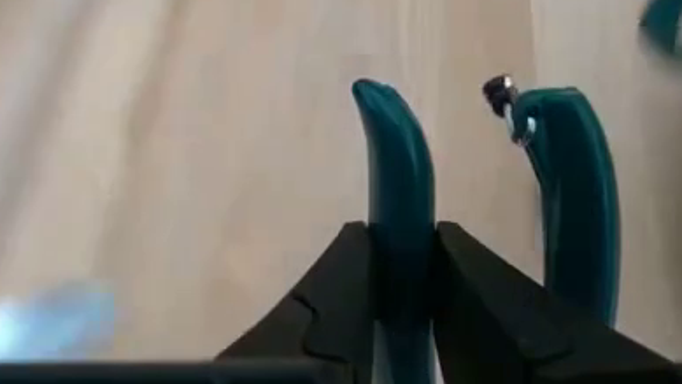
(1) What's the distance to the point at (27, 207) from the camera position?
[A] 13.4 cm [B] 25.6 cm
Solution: B
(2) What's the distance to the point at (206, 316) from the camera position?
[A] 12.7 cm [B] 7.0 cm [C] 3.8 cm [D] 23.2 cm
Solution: D
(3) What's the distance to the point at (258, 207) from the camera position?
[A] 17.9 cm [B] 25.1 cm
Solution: B
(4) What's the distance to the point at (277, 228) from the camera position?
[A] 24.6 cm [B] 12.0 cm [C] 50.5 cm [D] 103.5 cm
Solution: A
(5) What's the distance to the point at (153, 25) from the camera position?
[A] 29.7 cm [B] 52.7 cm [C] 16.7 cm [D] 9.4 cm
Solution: A
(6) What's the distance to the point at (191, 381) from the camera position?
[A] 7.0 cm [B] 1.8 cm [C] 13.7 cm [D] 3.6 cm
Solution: D
